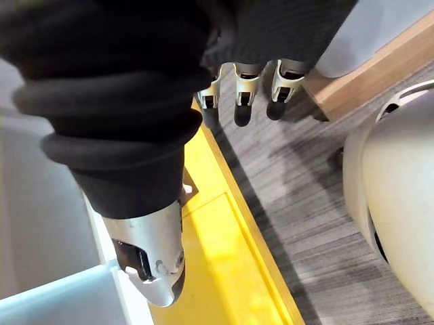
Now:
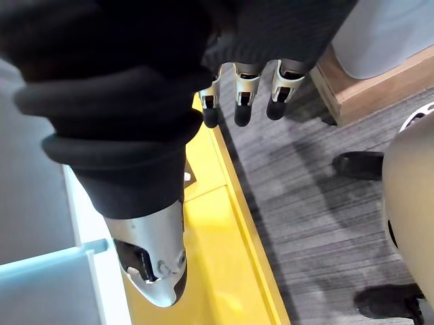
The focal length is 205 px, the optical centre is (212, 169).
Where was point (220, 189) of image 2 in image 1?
[221, 197]
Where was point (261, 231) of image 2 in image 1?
[269, 233]
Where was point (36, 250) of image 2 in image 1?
[65, 271]
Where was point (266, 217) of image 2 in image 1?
[274, 219]
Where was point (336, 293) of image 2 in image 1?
[352, 288]
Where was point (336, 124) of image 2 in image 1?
[327, 120]
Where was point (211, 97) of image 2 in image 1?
on the gripper
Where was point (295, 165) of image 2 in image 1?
[294, 164]
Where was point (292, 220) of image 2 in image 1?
[299, 219]
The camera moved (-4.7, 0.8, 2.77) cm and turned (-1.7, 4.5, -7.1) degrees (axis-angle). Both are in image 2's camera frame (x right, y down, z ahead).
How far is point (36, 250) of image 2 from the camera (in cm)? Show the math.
Same point in image 1: (65, 271)
Lens distortion: small
Without the rotation = (65, 271) rotated by (1.7, -4.5, 7.1) degrees = (29, 249)
Parallax in x = 29 − 36 = -7 px, too small to triangulate
Depth by eye ≈ 77.5 cm
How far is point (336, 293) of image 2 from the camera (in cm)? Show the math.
Same point in image 1: (352, 288)
Lens distortion: small
Without the rotation = (352, 288) rotated by (1.7, -4.5, 7.1) degrees = (313, 289)
Parallax in x = 313 − 336 = -23 px
Pixels from centre = 313 − 212 = 101 px
Depth = (focal length × move right − pixels from centre × move ahead) ÷ parallax = (205 × (-4.7) − 101 × 2.77) ÷ (-23) = (-963.5 − 279.77) ÷ (-23) = -1243.27 ÷ (-23) = 54.1 cm
